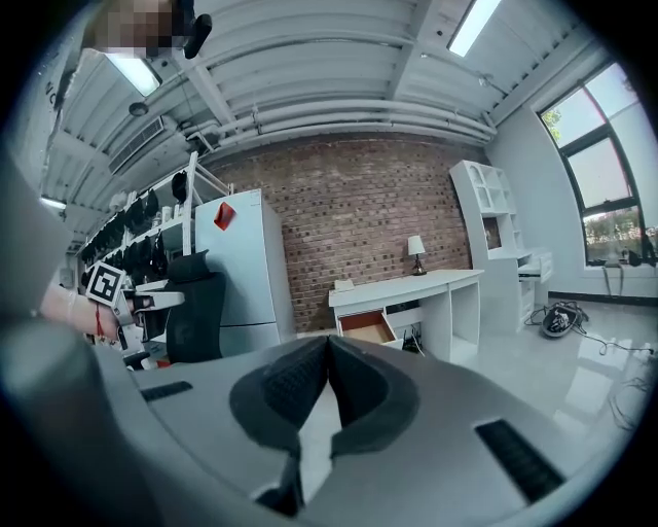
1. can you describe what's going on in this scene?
it's a wide fisheye view of a room with a white desk, a lamp, a tall fridge and a white shelf unit near a big window. pipes and bright lights run across the white ceiling, and dark gripper jaws are in the foreground. on the left there's someone's arm near a device with a black and white square marker on it.
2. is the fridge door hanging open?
no, it's shut
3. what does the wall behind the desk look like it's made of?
it looks like it's made of reddish-brown bricks.
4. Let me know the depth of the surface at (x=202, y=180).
The surface at (x=202, y=180) sits 3.2 ft from the camera.
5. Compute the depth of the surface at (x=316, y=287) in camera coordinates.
The camera sees the surface at (x=316, y=287) at a depth of 4.8 ft.
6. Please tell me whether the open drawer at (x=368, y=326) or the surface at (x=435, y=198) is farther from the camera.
Seen from the camera, of the open drawer at (x=368, y=326) and the surface at (x=435, y=198) the further one is the surface at (x=435, y=198).
